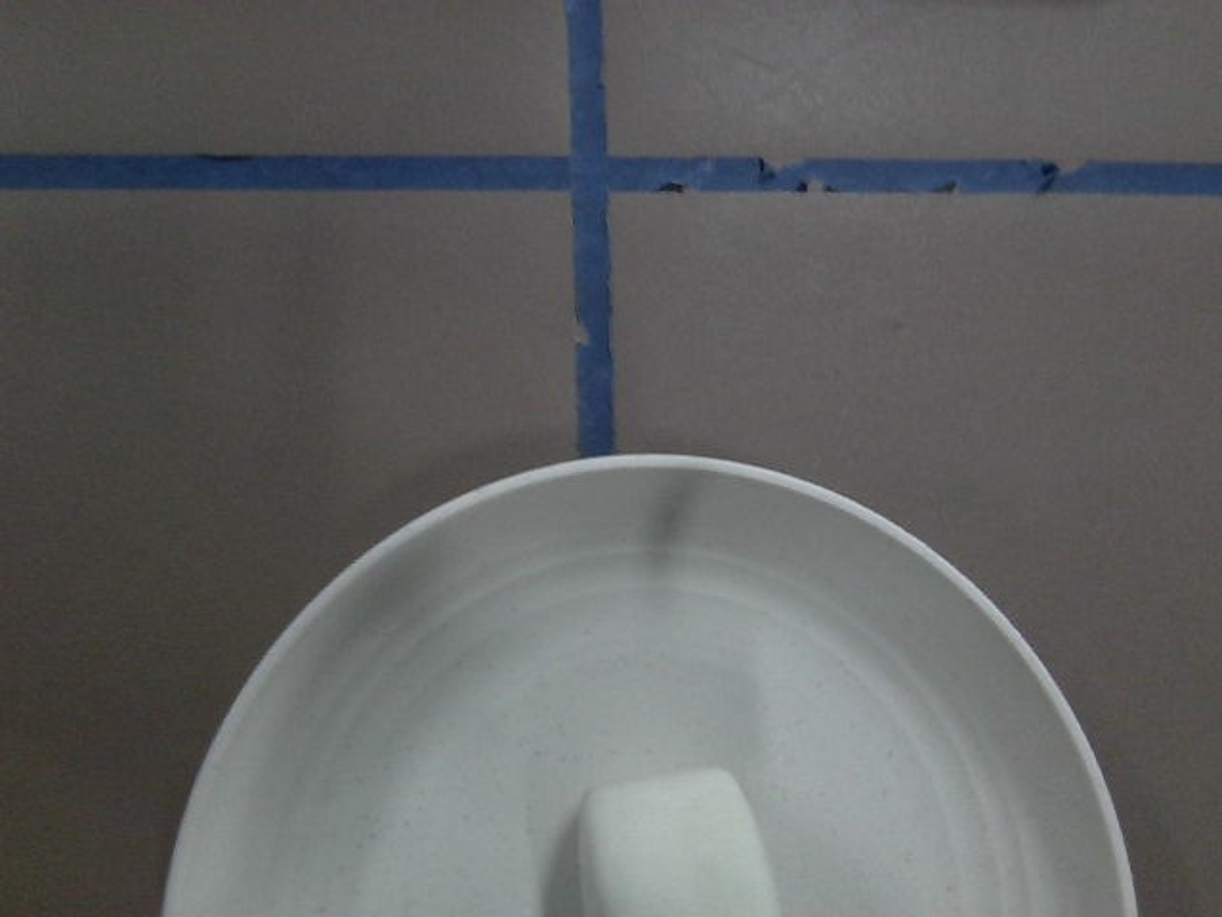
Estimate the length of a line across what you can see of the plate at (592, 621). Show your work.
True span ≈ 17.3 cm
Opposite edges: (245, 686), (1054, 686)
Span in the image = 1054 - 245 = 809 px
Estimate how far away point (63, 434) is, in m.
0.222
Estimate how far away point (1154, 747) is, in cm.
22.0
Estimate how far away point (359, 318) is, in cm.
23.1
